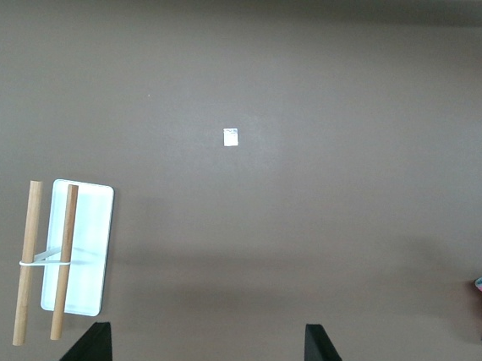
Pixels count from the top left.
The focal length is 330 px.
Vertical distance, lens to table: 59.0 centimetres.
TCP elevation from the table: 43.1 centimetres.
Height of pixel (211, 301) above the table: 0.0 centimetres.
